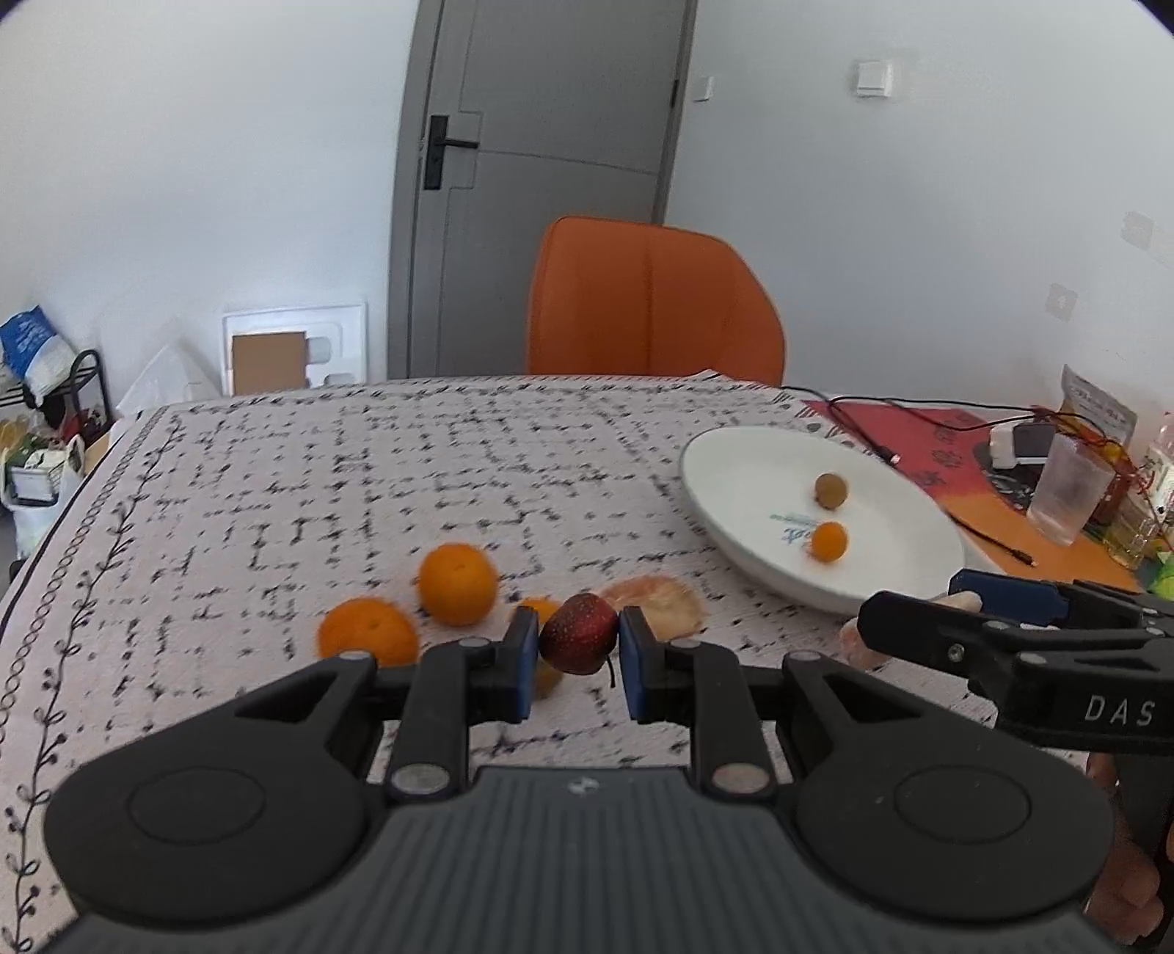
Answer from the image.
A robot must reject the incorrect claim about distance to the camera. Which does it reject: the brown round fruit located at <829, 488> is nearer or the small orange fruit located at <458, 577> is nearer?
The brown round fruit is nearer
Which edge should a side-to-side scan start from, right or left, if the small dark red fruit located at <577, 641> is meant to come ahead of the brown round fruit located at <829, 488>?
Left
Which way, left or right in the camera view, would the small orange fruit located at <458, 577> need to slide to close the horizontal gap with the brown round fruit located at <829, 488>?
Right
